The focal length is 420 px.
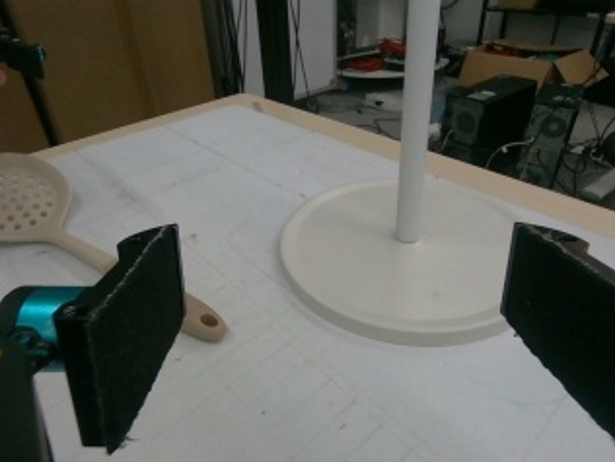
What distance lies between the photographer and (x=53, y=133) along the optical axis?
1.732 metres

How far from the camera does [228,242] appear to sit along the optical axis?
1.222 ft

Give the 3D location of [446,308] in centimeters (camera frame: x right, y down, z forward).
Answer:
(8.9, 5.0, 27.1)

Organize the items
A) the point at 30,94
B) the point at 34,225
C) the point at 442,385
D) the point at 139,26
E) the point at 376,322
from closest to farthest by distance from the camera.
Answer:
the point at 442,385 → the point at 376,322 → the point at 34,225 → the point at 30,94 → the point at 139,26

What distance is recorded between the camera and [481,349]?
0.845ft

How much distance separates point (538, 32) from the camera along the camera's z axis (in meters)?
3.161

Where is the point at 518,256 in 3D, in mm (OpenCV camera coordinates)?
(48, 6, 97)

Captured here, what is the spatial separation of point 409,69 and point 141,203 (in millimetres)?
301

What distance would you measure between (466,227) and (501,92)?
5.386ft

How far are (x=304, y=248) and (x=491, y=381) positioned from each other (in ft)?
0.529

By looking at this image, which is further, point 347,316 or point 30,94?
point 30,94

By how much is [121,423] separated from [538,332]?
0.084 m

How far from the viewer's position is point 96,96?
1770 mm

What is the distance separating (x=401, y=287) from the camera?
292 millimetres

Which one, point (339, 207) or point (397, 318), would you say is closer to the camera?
point (397, 318)

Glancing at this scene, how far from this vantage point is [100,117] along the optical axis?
5.958ft

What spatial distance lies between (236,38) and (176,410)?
6.453 ft

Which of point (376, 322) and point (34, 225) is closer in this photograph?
point (376, 322)

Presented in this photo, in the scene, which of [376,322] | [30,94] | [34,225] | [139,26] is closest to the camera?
[376,322]

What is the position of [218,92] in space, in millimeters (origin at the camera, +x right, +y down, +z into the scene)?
(-443, -691, 2103)

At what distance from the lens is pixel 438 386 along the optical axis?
238 mm

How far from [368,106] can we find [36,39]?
2060 mm

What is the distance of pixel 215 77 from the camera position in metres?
2.057
